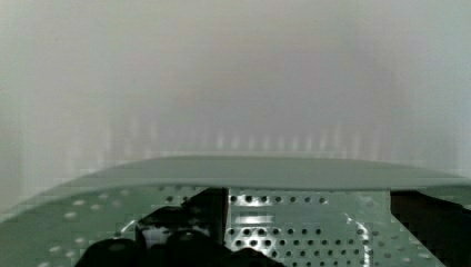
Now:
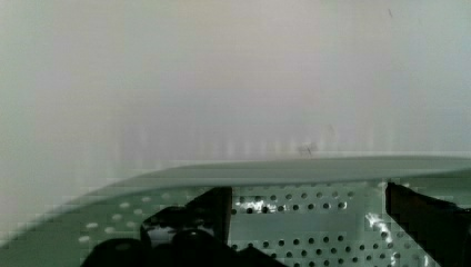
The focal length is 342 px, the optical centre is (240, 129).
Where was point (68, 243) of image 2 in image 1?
out of view
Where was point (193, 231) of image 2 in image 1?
on the gripper
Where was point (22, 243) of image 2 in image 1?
out of view
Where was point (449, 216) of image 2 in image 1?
on the gripper
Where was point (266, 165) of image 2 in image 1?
out of view
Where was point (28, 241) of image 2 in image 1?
out of view
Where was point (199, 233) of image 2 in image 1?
on the gripper
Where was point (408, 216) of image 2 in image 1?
on the gripper
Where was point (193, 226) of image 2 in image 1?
on the gripper
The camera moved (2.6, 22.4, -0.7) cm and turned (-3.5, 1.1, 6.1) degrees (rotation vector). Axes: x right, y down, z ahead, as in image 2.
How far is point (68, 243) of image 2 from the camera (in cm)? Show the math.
Match in image 1: out of view, so can't triangulate
Depth by eye ≈ 19.6 cm
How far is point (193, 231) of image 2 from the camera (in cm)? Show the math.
Match in image 1: it moves with the camera, so can't triangulate
Depth by eye ≈ 10.4 cm
